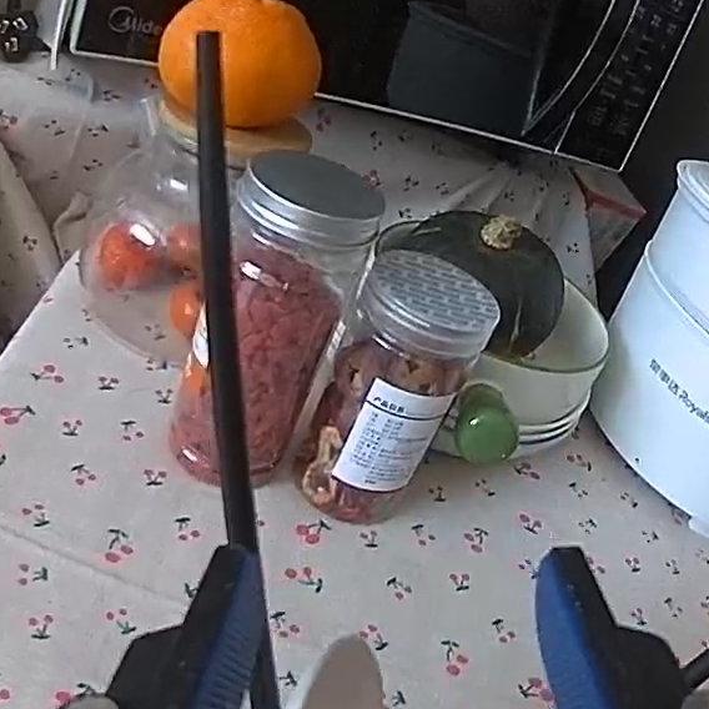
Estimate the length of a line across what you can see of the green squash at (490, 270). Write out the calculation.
Physical span ≈ 9.5 cm
Endpoints: (432, 216), (553, 329)
Span in pixels = sqrt((553 - 432)^2 + (329 - 216)^2) = 166 px
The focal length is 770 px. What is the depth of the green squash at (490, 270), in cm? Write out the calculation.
Depth = focal length * physical span / span in pixels = 770 * 9.5 / 166 = 44.1 cm
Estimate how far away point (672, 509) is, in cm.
47.4
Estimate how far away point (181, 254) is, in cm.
39.4
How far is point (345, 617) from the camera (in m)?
0.318
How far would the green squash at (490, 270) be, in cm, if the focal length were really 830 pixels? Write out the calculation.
Depth = focal length * physical span / span in pixels = 830 * 9.5 / 166 = 47.5 cm
